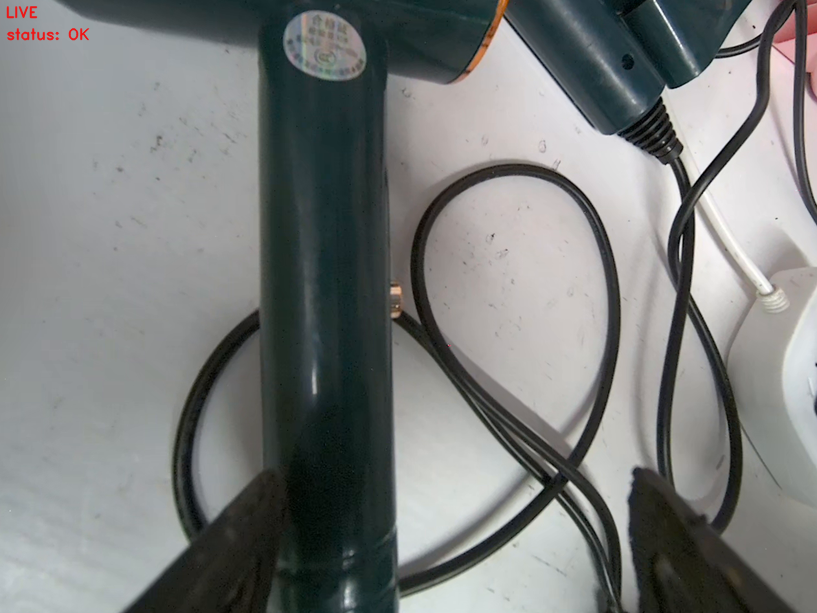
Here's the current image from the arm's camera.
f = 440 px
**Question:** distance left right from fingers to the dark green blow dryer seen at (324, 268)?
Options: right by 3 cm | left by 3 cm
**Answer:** left by 3 cm

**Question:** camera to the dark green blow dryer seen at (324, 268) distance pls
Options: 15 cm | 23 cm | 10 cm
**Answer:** 10 cm

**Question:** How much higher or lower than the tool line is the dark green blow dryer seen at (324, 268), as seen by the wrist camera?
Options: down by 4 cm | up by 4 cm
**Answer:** up by 4 cm

